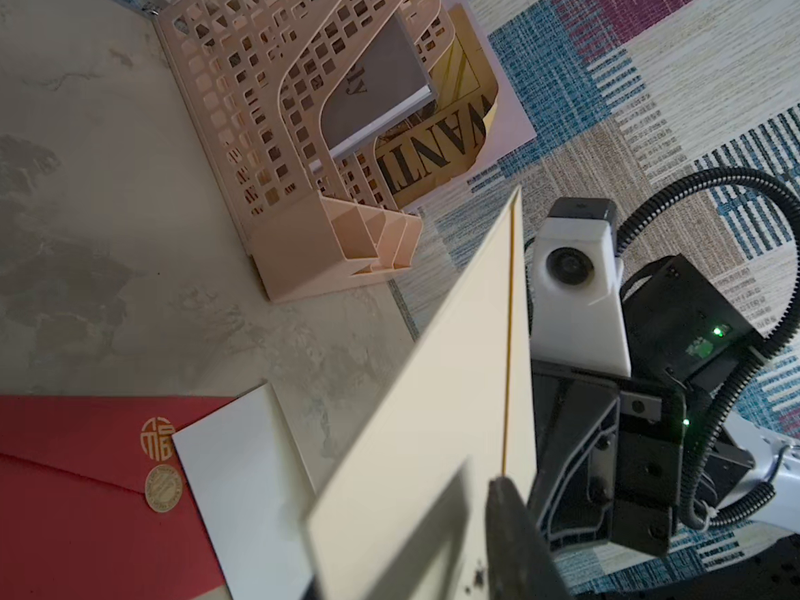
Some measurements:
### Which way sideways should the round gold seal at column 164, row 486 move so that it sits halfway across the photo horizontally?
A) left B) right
B

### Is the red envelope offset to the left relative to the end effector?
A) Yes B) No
A

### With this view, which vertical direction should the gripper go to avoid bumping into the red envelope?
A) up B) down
A

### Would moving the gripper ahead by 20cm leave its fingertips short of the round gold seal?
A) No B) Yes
A

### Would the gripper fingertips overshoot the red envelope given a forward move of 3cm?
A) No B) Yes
A

